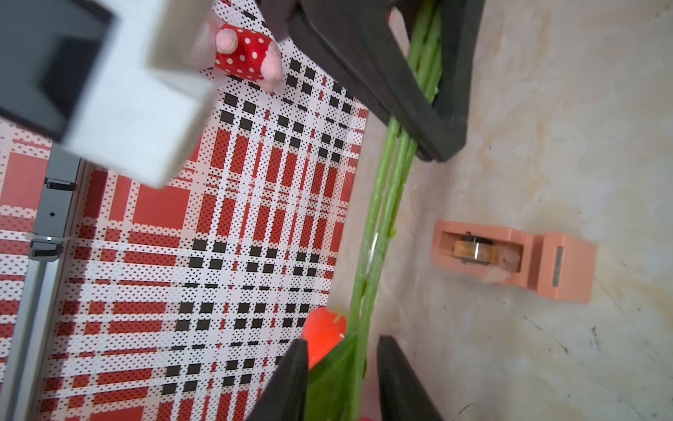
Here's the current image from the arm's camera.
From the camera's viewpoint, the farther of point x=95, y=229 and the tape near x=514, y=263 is point x=95, y=229.
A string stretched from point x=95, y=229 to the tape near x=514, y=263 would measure 21.9 inches.
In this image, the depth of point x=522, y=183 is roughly 9.9 inches.
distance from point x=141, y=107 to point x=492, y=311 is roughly 12.1 inches
